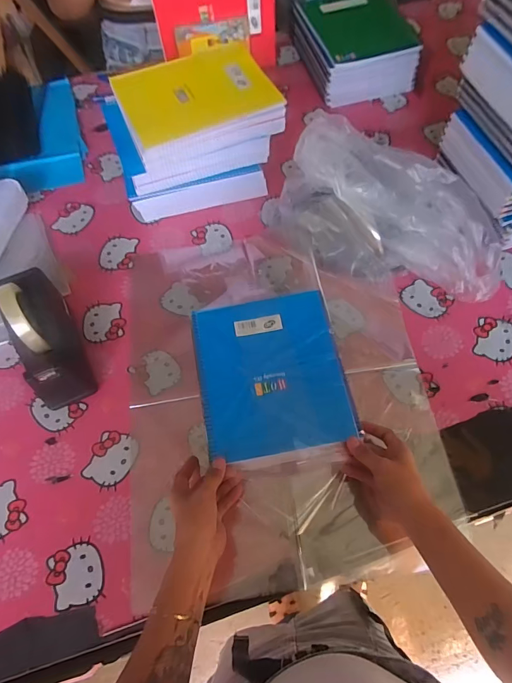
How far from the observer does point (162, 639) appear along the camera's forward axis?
33.8 centimetres

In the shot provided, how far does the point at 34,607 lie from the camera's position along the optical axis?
45.3 centimetres

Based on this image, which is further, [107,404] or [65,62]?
[65,62]

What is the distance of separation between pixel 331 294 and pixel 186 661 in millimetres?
583

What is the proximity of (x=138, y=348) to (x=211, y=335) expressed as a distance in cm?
15.4

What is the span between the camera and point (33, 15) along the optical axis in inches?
82.95

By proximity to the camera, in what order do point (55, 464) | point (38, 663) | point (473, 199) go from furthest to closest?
1. point (473, 199)
2. point (55, 464)
3. point (38, 663)

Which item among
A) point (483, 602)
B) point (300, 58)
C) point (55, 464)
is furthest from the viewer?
point (300, 58)

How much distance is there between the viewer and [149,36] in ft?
3.733

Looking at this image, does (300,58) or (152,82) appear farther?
(300,58)

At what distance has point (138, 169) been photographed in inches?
30.43

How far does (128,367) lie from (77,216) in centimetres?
39.0

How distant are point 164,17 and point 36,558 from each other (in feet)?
3.552

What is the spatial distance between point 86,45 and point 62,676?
2.596 m

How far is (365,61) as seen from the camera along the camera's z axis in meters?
0.960

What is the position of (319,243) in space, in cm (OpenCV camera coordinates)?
(11.4, -15.6, 71.7)

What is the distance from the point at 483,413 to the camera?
0.563 meters

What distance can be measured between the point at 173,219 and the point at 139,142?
142 millimetres

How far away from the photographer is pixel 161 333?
2.247 ft

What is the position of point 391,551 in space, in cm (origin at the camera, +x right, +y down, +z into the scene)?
(20.6, 32.3, 52.4)

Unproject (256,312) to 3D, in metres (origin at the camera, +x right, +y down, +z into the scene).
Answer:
(0.002, -0.034, 0.623)

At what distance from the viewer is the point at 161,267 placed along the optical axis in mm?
770

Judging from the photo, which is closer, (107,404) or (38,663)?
(38,663)
